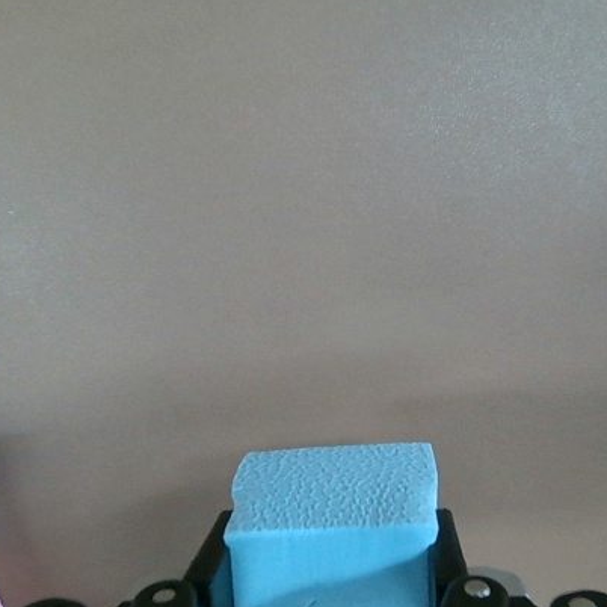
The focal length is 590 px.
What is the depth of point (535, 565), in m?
0.271
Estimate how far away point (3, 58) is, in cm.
24.0
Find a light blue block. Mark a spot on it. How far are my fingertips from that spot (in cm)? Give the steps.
Where the fingertips would meet: at (335, 538), depth ≈ 16.4 cm
Light blue block: at (331, 530), depth ≈ 13.4 cm
Forward = object depth − fingertip depth = 13.4 − 16.4 = -3.0 cm
Right of the fingertips ≈ 0.1 cm
Down from the fingertips ≈ -1.2 cm
Total distance = √(forward² + right² + down²) = √((-3.0)² + 0.1² + (-1.2)²) = 3.2 cm
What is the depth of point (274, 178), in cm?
24.7
